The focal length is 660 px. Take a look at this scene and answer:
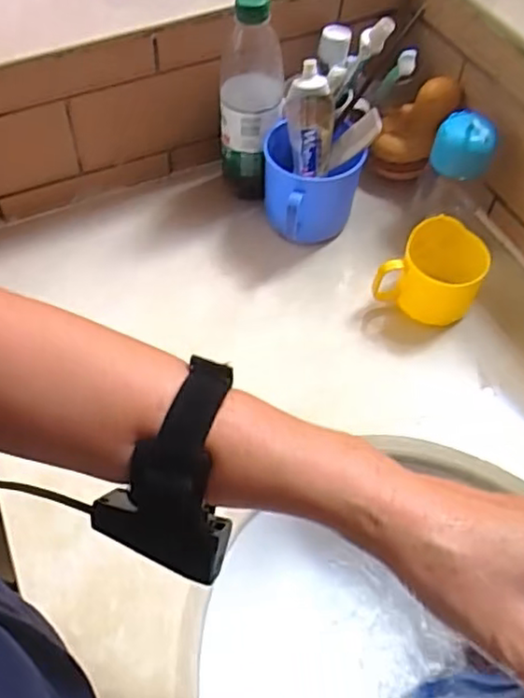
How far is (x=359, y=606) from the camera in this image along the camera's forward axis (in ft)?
2.143

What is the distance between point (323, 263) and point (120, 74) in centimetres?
27.3

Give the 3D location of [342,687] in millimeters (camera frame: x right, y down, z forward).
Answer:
(64, 293, 614)

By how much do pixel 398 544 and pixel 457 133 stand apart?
1.445 feet

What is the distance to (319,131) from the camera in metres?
0.637

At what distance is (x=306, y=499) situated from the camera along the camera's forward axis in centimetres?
30.7

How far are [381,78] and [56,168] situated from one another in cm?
34.4

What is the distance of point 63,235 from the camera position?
0.699 meters

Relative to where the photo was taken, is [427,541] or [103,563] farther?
[103,563]

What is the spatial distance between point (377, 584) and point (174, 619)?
0.233 m

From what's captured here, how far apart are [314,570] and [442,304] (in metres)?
0.271

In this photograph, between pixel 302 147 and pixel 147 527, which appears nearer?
pixel 147 527

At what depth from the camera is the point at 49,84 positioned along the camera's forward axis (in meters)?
0.591

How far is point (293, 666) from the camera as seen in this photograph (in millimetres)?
592

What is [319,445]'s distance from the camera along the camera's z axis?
313 millimetres

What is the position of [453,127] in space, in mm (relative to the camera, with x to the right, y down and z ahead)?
(170, -205, 624)

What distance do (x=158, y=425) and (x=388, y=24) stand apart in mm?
465

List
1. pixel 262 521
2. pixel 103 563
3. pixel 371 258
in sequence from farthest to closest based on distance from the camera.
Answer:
pixel 371 258 → pixel 262 521 → pixel 103 563

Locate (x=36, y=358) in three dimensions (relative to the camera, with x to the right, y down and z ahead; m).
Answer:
(-0.105, 0.004, 0.294)

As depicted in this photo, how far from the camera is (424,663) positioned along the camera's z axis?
0.635m

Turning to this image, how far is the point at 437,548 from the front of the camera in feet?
0.988

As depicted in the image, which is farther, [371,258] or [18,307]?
[371,258]

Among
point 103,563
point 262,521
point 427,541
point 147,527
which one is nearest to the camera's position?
point 427,541
